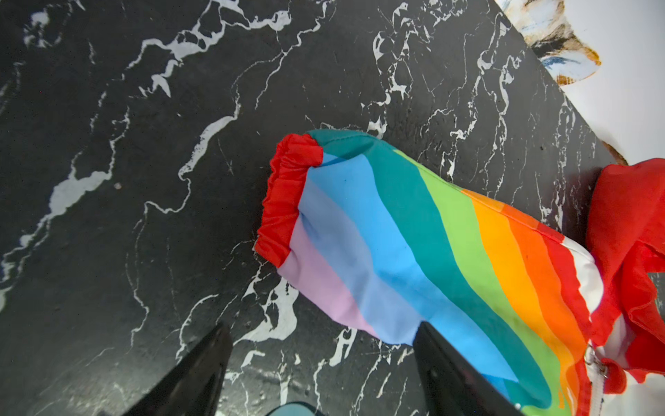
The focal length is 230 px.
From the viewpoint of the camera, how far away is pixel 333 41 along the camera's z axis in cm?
18.8

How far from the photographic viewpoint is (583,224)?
32.1 centimetres

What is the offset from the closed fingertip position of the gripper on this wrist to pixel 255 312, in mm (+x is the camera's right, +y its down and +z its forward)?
(-43, 12, 48)

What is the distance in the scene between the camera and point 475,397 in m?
0.061

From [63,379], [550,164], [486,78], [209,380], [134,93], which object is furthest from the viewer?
[550,164]

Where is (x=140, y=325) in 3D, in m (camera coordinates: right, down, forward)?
(-0.096, 0.059, 0.121)

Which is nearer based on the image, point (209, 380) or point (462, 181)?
point (209, 380)

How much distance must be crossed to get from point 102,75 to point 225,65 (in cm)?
6.5

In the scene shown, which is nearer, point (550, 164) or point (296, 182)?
point (296, 182)

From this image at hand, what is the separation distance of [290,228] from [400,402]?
0.514ft

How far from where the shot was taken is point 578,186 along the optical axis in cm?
32.7

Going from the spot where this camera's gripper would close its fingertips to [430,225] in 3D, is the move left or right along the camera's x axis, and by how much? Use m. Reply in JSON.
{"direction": "right", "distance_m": 0.075}

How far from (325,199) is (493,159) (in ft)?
0.750

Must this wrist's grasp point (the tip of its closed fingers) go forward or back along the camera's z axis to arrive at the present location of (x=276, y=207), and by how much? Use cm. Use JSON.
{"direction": "forward", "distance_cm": 3.2}

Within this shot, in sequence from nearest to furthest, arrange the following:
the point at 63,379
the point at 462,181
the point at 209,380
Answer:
the point at 209,380
the point at 63,379
the point at 462,181

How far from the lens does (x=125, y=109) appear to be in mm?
128

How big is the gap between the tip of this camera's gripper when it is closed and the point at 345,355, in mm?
85

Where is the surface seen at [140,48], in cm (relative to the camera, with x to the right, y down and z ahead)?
(-10.7, -8.4, 13.4)

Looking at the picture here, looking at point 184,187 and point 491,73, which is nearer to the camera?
point 184,187

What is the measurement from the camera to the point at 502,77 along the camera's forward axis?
0.921 feet

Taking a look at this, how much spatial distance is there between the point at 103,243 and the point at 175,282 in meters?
0.039

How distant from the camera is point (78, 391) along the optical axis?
10.9 centimetres

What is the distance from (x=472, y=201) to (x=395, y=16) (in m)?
0.175

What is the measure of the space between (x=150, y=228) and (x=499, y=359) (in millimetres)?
236

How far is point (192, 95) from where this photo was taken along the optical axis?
0.142 meters

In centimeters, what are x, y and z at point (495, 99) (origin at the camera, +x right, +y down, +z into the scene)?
(19.7, -11.3, 27.0)

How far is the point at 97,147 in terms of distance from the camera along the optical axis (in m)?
0.121
